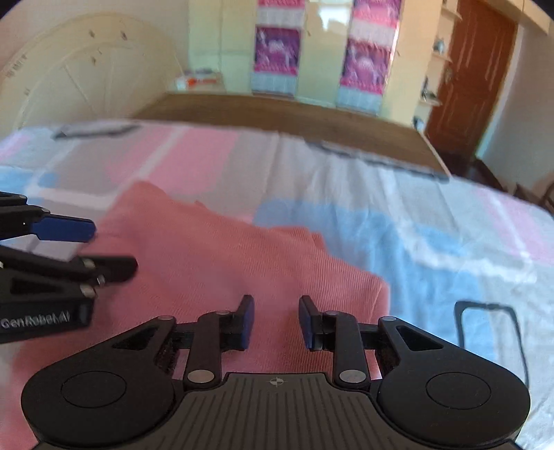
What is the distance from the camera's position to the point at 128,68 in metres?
1.15

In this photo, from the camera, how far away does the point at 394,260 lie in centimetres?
24.2

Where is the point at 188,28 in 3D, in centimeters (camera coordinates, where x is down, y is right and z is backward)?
(-188.3, -79.5, -160.2)

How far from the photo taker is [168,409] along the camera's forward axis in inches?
1.77

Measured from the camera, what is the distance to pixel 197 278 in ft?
0.52

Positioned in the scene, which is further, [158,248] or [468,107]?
[468,107]

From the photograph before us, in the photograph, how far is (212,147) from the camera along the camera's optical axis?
360 millimetres

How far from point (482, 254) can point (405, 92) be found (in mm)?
2258

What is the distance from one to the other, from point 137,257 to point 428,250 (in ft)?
0.94

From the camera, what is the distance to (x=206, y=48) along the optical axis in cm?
178.5

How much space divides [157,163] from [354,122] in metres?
1.49

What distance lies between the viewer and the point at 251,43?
1.73 meters

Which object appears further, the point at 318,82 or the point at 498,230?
the point at 318,82

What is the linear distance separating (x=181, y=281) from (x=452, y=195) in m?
0.40

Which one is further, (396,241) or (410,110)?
(410,110)

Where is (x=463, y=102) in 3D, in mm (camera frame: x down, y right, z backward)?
(-1564, 2098, -2043)

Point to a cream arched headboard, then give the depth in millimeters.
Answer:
(86, 76), 843 millimeters

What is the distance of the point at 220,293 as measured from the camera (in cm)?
15.5
